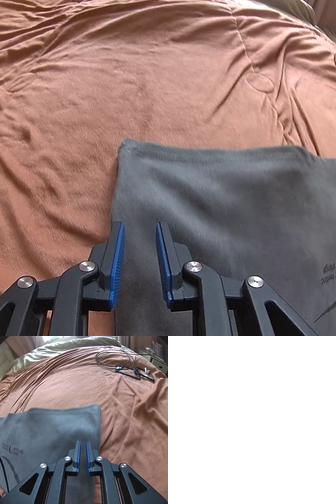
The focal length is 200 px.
Distance from the grey garment located at [252, 209] to pixel [85, 85] (cm)? Return JSON. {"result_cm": 25.3}
Okay, the grey garment located at [252, 209] versus pixel [33, 244]: which one's closer to the camera? Return JSON. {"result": "pixel [33, 244]"}
So how far is the brown blanket located at [70, 110] from pixel [28, 103] (cm)? Return JSON. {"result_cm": 7.4}
How far is pixel [128, 76] from pixel [58, 168] (cm)? Return JSON. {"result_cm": 16.4}
